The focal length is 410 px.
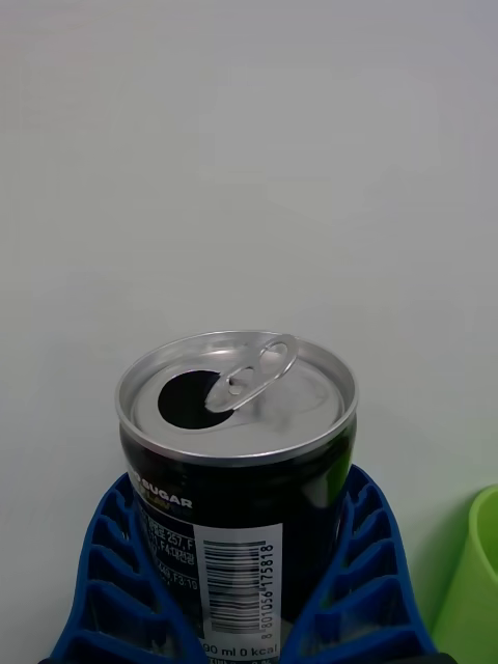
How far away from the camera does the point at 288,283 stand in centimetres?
19.3

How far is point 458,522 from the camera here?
0.305m

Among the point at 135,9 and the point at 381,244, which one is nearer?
the point at 135,9

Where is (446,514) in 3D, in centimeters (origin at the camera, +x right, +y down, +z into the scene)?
(14.6, 13.2, 29.7)

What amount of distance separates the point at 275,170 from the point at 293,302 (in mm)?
60

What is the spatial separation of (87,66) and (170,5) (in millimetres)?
38

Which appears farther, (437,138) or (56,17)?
(437,138)

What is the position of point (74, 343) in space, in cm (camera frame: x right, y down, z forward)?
(-7.4, 0.4, 17.3)

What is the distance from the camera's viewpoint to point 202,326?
187mm

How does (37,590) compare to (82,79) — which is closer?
(82,79)

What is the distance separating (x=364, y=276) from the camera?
0.667ft

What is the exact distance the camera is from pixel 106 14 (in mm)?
141

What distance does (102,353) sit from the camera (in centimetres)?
17.8

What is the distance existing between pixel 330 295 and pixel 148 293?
87 mm

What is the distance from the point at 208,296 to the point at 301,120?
0.275ft

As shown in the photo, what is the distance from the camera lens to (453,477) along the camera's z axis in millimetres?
284

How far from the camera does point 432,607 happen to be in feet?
1.079

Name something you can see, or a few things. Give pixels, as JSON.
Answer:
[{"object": "can", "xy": [237, 458]}]
